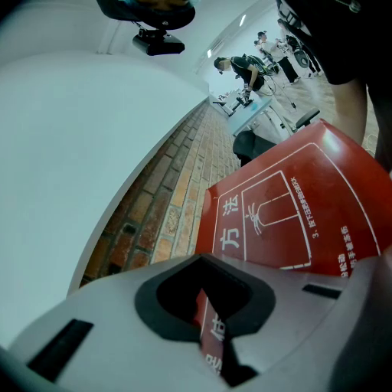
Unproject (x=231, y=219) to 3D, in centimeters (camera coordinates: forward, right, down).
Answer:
(12.7, 4.1, 2.7)

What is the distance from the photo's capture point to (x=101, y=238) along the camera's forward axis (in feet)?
0.810

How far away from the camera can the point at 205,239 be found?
13.9 cm

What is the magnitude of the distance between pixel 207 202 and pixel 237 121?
7.324 ft

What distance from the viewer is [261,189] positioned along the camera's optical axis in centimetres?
11.6

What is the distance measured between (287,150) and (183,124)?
0.933 m

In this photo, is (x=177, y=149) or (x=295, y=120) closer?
(x=177, y=149)

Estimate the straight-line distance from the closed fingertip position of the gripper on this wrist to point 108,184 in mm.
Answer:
215

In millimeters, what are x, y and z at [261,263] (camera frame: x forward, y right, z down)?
(86, 58, 60)

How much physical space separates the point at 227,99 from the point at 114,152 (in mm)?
3323

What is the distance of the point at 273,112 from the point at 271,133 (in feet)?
2.644

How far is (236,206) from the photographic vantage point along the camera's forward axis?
0.129 meters

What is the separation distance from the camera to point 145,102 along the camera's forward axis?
0.424 m

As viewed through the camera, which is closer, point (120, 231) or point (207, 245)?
point (207, 245)

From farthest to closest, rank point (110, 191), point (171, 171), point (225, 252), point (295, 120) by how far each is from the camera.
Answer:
point (295, 120), point (171, 171), point (110, 191), point (225, 252)

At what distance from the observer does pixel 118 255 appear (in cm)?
25.4

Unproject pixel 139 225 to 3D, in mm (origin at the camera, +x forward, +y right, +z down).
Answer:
(327, -172, 90)

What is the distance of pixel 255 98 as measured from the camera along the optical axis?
1.662 metres

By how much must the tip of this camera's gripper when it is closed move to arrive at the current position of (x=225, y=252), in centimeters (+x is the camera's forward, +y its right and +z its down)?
(0.7, 2.0, 0.8)

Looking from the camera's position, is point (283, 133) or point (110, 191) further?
point (283, 133)

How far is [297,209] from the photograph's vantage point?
0.078m

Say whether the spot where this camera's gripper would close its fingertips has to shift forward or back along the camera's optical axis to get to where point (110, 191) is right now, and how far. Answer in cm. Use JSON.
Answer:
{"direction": "forward", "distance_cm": 8.3}

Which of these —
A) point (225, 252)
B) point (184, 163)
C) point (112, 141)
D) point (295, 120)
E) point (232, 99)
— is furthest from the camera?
point (232, 99)

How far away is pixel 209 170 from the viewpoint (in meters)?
0.714

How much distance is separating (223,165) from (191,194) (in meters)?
0.500

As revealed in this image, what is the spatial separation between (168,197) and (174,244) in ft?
0.567

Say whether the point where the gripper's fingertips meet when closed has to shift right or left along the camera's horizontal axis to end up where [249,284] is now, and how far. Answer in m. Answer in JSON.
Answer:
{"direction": "right", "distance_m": 0.019}
